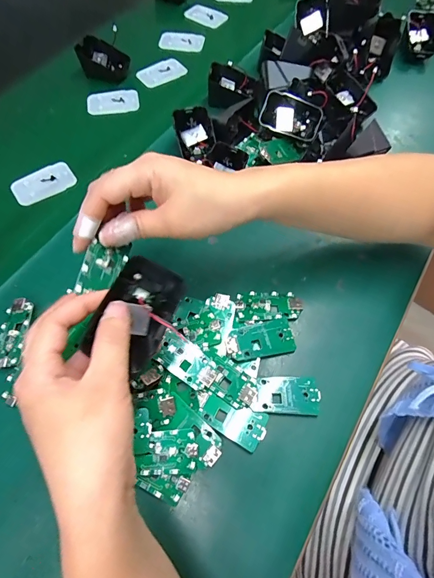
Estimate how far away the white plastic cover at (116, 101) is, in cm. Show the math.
Edges: (86, 105), (139, 100)
Physical size: about 7.3 cm
Size in pixels = sqrt((139 - 86)^2 + (105 - 100)^2) = 53 px
Focal length: about 350 px
Depth = focal length * physical size / size in pixels = 350 * 7.3 / 53 = 48.2 cm
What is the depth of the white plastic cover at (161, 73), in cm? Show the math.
Edges: (139, 81), (183, 65)
Physical size: about 6.8 cm
Size in pixels = sqrt((183 - 139)^2 + (81 - 65)^2) = 47 px
Depth = focal length * physical size / size in pixels = 350 * 6.8 / 47 = 50.6 cm
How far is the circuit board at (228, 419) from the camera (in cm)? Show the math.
Edges: (198, 409), (264, 437)
Physical size: about 6.0 cm
Size in pixels = sqrt((264 - 198)^2 + (437 - 409)^2) = 72 px
Depth = focal length * physical size / size in pixels = 350 * 6.0 / 72 = 29.2 cm
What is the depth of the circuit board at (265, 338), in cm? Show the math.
Edges: (226, 347), (293, 335)
Physical size: about 6.2 cm
Size in pixels = sqrt((293 - 226)^2 + (347 - 335)^2) = 68 px
Depth = focal length * physical size / size in pixels = 350 * 6.2 / 68 = 31.9 cm
